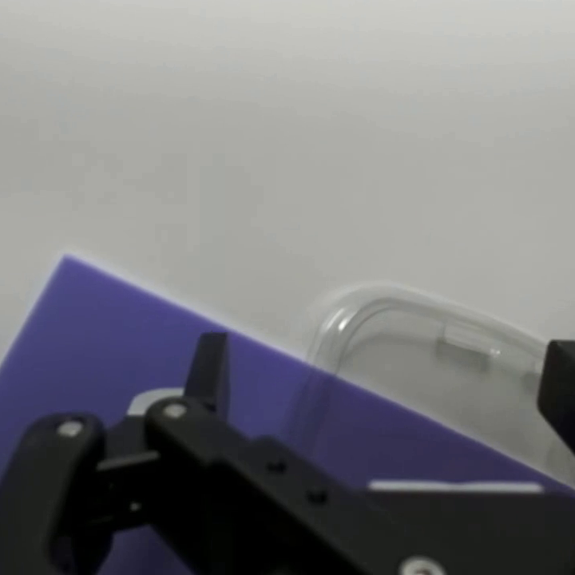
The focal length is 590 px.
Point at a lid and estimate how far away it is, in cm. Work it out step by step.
Pixel: (426, 352)
Endpoints: (451, 427), (501, 322)
Span in the image = sqrt((501 - 451)^2 + (427 - 322)^2) = 116 px
Actual span: about 4.4 cm
Distance from the camera = focal length * actual span / span in the image = 590 * 4.4 / 116 = 22.4 cm
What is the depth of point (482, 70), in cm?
18.9
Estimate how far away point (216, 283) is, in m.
0.168
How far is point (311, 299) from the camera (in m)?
0.183
